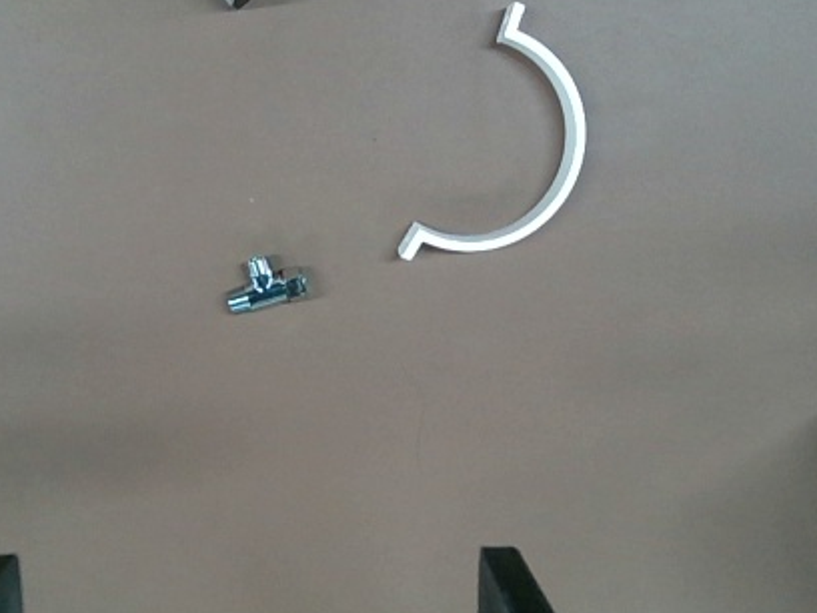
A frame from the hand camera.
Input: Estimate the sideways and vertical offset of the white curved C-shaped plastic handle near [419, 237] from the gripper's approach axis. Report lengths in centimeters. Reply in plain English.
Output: The alignment correction needed for the white curved C-shaped plastic handle near [419, 237] in the gripper frame is 9.5cm right and 5.4cm up.
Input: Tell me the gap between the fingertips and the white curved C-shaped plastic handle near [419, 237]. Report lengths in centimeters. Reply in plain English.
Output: The fingertips are 42.4cm from the white curved C-shaped plastic handle near [419, 237].
